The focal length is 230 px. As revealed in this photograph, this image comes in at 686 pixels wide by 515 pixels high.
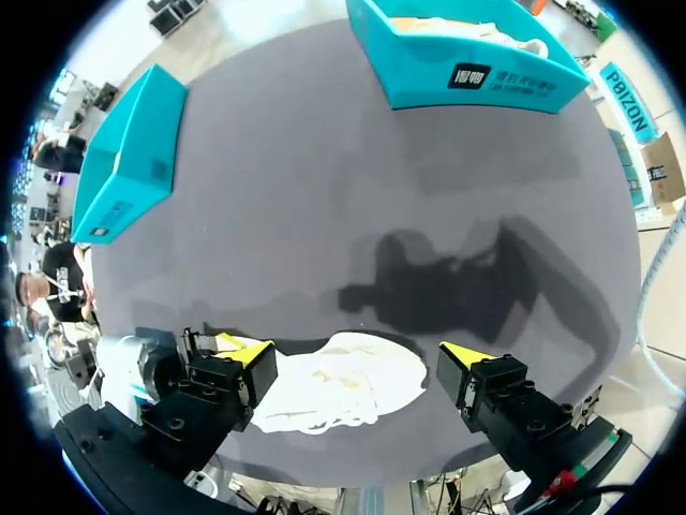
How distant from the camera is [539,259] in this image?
25.9 cm

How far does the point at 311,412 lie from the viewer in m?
0.20

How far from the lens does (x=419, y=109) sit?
0.27m

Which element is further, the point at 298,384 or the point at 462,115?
the point at 462,115

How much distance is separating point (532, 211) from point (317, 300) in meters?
0.34

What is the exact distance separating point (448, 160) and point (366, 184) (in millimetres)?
119

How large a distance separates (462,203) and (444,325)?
0.530ft

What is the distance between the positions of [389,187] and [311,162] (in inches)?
4.36

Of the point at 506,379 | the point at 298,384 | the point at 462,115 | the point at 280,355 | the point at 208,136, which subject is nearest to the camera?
the point at 506,379

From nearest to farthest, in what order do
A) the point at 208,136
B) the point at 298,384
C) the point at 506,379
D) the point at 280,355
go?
the point at 506,379, the point at 298,384, the point at 280,355, the point at 208,136

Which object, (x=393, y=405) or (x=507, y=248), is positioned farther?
(x=507, y=248)

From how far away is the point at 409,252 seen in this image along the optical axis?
27.3 cm

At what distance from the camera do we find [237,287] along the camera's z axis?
0.29m

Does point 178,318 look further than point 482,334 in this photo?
Yes

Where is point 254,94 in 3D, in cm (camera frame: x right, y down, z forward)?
(-18.3, -29.9, 28.6)

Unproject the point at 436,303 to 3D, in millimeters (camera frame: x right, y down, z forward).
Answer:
(100, 50, 272)

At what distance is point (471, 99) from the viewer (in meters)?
0.24

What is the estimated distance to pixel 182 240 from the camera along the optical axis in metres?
0.30

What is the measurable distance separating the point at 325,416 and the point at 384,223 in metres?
0.23

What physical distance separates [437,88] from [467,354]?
31.5 cm

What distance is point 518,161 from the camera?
0.26 meters

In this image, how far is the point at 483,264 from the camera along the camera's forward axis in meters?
0.27

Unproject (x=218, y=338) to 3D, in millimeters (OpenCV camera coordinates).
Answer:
(-186, 99, 247)
